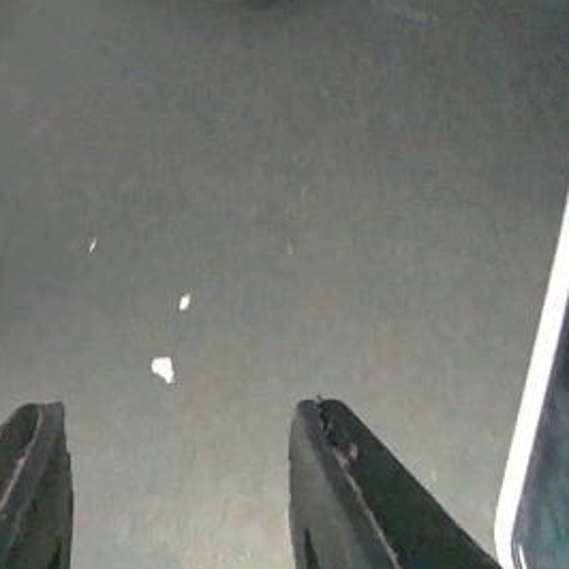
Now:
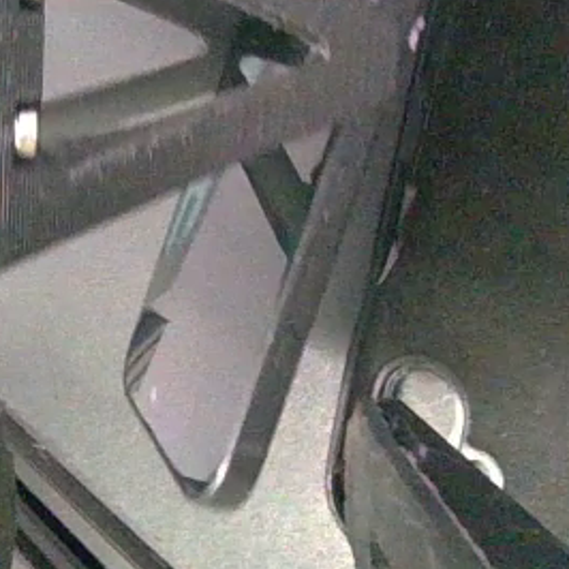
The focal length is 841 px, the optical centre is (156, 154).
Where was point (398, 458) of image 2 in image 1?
on the gripper
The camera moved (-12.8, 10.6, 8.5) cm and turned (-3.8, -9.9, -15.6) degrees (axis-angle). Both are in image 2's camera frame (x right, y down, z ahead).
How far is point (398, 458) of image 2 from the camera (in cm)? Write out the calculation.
Same point in image 1: it moves with the camera, so can't triangulate
Depth: about 7.7 cm
